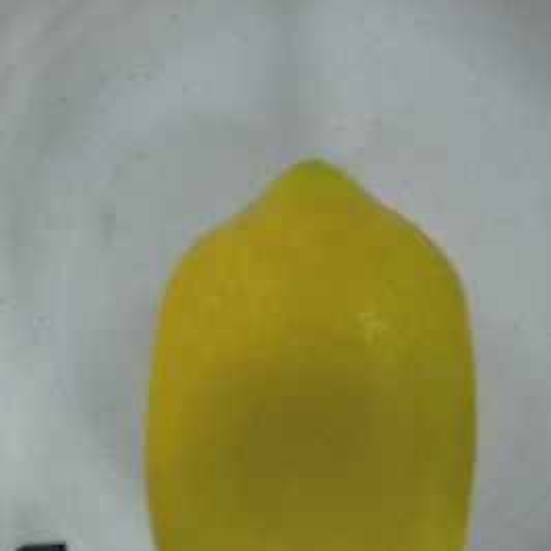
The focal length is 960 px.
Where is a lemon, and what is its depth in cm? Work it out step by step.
Pixel: (315, 419)
Edges: (146, 430), (475, 430)
Size in pixels = 475 - 146 = 329 px
Physical size: about 5.4 cm
Depth = focal length * physical size / size in pixels = 960 * 5.4 / 329 = 15.8 cm
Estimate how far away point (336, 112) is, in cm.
19.6
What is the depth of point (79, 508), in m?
0.208
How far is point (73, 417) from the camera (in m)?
0.206
